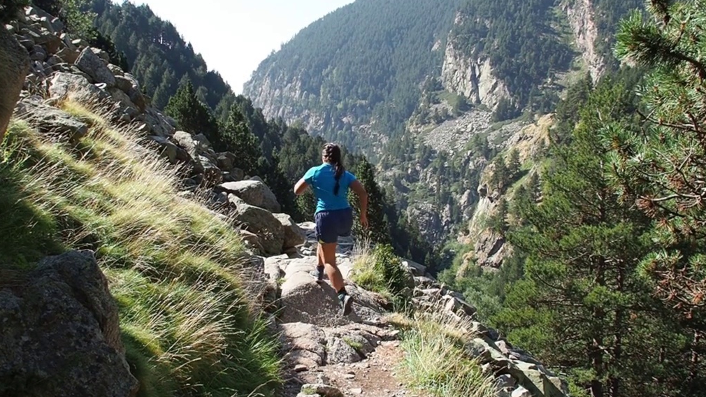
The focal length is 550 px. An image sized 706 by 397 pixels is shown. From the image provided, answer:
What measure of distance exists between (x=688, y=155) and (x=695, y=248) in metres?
9.72

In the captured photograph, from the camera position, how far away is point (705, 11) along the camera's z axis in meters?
4.53

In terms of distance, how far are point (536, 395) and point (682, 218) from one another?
2.84 meters

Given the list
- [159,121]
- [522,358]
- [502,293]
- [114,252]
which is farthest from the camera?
[502,293]

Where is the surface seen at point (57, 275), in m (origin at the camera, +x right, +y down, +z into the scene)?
(-1.77, 0.46, 3.21)

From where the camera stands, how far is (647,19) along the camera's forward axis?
512cm

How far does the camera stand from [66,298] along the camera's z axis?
309 cm

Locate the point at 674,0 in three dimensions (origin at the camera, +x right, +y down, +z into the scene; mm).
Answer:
(3184, -1966, 5507)

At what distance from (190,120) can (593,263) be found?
996 inches

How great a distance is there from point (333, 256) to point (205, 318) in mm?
2543

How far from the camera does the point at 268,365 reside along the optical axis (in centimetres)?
506

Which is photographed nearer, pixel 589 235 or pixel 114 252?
pixel 114 252

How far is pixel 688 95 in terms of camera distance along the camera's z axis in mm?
5173

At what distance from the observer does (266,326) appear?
587 cm

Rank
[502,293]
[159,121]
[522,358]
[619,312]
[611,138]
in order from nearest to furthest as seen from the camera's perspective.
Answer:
[611,138] → [522,358] → [159,121] → [619,312] → [502,293]

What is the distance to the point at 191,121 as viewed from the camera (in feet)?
112

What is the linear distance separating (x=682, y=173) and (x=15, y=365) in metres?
5.71

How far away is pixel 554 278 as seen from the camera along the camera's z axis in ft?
58.7

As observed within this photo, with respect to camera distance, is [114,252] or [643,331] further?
[643,331]

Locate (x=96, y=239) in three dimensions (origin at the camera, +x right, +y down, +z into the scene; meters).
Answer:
(-2.40, 0.38, 5.02)

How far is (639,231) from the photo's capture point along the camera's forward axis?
16.3m

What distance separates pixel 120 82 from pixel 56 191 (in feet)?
31.4

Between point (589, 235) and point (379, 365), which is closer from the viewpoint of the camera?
point (379, 365)
